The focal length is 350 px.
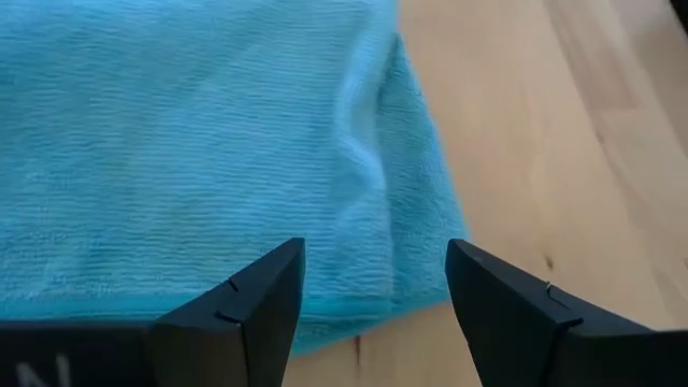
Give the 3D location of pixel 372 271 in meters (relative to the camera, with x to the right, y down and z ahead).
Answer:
(0.009, 0.026, 0.123)

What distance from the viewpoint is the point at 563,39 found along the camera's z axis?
194 millimetres

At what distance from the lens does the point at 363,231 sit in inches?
5.05

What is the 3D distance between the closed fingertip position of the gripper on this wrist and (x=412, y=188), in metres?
0.042

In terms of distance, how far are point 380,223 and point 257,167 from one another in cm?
5.3

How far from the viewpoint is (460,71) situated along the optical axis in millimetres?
177

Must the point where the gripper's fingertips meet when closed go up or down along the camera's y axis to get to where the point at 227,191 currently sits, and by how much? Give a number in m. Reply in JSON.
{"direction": "up", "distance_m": 0.021}

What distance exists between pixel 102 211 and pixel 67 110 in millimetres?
45

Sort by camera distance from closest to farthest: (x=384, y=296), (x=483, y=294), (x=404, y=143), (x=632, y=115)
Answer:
(x=483, y=294)
(x=384, y=296)
(x=404, y=143)
(x=632, y=115)

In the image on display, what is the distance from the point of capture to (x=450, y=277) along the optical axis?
102 mm

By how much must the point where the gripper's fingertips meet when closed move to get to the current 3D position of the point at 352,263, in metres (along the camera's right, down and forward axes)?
(-0.008, 0.005, 0.015)

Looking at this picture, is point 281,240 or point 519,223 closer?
point 281,240

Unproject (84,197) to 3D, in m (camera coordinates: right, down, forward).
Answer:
(-0.096, 0.000, 0.126)

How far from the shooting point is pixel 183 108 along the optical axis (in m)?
0.142

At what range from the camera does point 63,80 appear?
0.137 meters

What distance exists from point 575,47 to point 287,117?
169 mm

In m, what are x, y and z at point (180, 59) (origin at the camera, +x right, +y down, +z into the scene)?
(-0.071, -0.059, 0.147)

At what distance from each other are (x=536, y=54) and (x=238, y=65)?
0.157 metres

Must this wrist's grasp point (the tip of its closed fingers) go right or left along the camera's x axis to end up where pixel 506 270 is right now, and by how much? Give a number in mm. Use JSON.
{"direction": "right", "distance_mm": 28}

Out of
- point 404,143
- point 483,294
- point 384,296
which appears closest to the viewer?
point 483,294

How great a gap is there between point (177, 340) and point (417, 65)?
169 mm

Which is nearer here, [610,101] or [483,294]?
[483,294]

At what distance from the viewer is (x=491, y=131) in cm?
16.8

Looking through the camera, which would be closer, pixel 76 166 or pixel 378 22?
pixel 76 166

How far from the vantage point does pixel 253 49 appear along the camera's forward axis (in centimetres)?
15.4

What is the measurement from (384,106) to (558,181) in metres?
0.091

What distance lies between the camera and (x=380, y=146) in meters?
0.148
